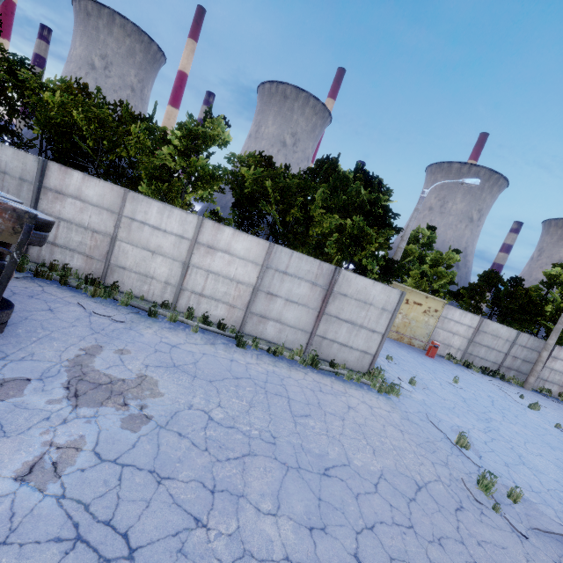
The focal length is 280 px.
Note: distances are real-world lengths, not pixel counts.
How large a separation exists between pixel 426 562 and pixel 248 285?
8.46m

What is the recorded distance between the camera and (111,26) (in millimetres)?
74625

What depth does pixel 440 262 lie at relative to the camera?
2836cm

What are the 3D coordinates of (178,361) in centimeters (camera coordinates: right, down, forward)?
(-279, 215, 759)

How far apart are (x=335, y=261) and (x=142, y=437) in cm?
1027

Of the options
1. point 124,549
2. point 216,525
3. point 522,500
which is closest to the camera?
point 124,549

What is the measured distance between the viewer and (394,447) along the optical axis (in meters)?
7.34

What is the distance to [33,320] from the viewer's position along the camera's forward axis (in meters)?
7.01

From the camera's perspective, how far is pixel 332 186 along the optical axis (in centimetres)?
1513

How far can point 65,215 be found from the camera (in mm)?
10172

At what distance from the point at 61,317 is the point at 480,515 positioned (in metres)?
11.1

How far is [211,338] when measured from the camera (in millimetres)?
9711

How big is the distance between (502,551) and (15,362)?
999cm

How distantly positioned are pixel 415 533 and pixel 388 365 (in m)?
9.48

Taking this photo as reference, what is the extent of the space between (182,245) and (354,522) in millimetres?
9257

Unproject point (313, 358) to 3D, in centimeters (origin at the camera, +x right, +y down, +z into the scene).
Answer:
(119, 285, 1041)

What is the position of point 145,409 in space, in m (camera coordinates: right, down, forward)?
(-2.66, 2.51, 5.52)

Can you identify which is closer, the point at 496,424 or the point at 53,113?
the point at 53,113

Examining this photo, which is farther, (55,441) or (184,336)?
(184,336)

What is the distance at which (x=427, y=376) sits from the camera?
14.7m

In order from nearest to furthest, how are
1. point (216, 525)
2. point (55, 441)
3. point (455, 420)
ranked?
1. point (216, 525)
2. point (55, 441)
3. point (455, 420)

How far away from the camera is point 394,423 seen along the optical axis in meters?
8.55
